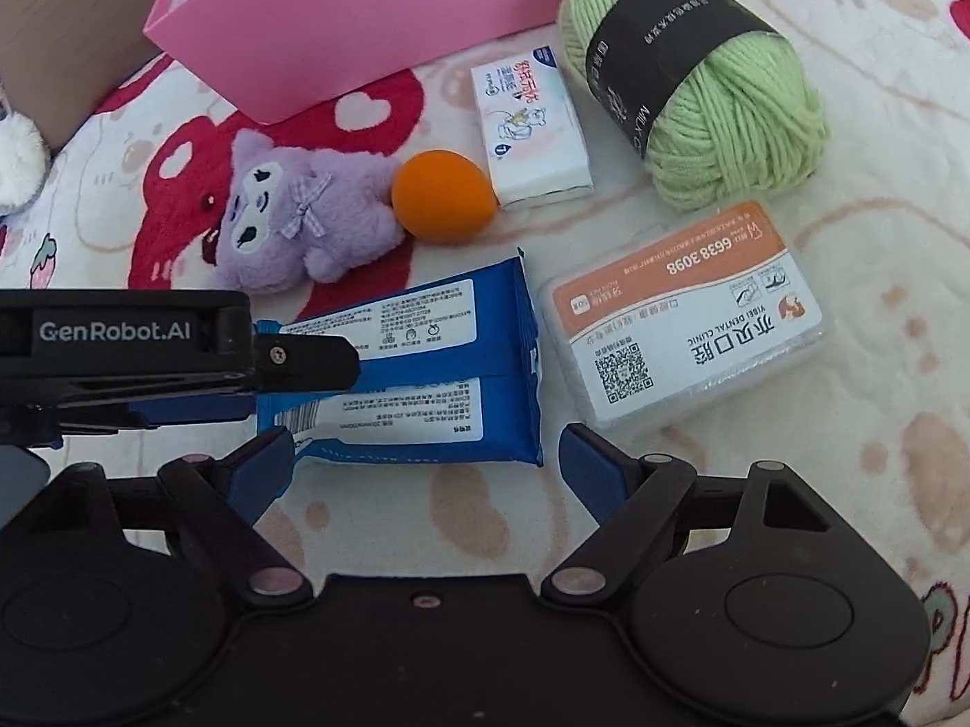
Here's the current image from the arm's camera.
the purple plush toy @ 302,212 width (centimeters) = 6.3
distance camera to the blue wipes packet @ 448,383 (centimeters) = 18.1
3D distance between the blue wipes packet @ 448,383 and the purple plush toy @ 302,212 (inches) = 4.1
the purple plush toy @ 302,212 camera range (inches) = 8.8
